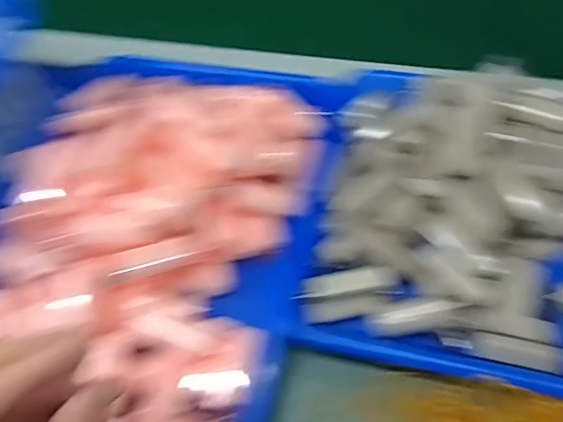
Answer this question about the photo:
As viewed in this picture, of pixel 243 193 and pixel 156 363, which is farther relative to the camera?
pixel 243 193

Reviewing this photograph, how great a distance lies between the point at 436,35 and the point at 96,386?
71.1 cm

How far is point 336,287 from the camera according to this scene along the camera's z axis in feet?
1.130

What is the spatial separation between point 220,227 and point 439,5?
537 mm

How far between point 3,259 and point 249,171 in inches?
7.36

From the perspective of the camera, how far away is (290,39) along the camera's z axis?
47.99 inches

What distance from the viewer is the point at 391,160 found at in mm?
369

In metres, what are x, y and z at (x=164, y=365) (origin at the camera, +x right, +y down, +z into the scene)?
(-0.075, 0.102, 0.334)

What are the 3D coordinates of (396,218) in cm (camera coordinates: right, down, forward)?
(8.3, 0.5, 34.1)

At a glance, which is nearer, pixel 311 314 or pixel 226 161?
pixel 311 314

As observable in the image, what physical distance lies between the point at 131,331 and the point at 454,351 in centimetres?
21.7

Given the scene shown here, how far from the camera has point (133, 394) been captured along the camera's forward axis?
0.326m

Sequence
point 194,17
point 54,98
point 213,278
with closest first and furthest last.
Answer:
point 213,278 → point 54,98 → point 194,17

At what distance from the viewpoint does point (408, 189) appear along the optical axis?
336mm

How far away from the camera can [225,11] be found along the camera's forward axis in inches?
47.24

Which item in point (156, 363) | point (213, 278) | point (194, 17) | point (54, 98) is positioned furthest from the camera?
point (194, 17)

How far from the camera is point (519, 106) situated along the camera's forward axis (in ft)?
1.152

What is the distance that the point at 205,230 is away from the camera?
1.223 ft

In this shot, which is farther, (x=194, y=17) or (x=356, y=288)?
(x=194, y=17)

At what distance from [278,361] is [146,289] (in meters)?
0.106

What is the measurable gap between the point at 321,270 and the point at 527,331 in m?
0.145

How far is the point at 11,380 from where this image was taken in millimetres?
196

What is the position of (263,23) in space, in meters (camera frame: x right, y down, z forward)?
(-0.040, -0.459, 1.199)
